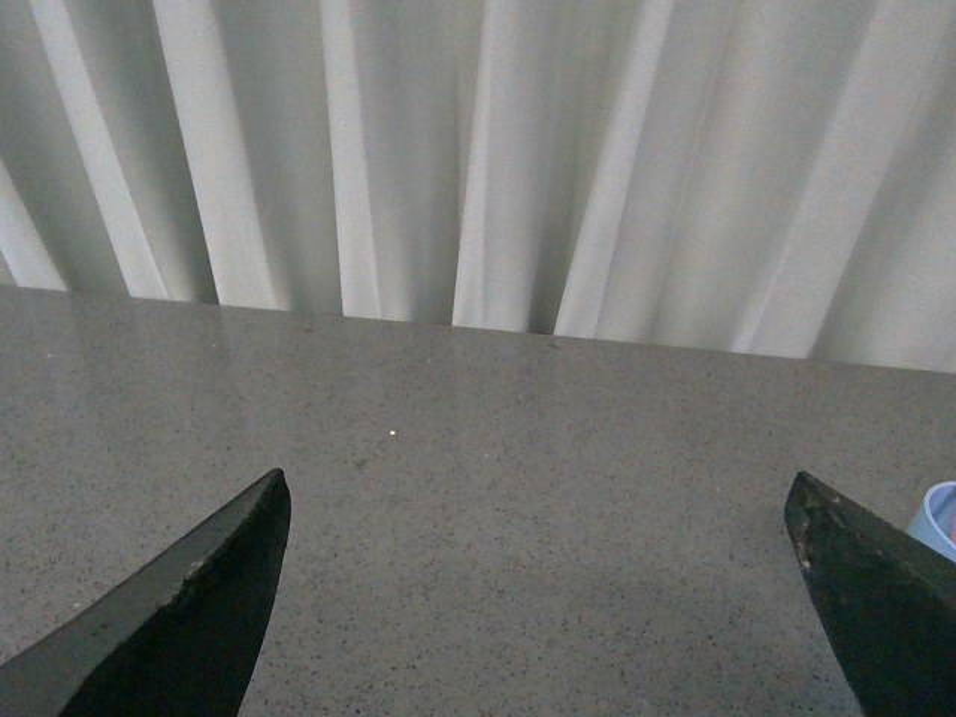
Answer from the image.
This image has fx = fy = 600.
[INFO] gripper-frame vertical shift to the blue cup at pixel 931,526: down: 0.169 metres
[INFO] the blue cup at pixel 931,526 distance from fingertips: 0.335 metres
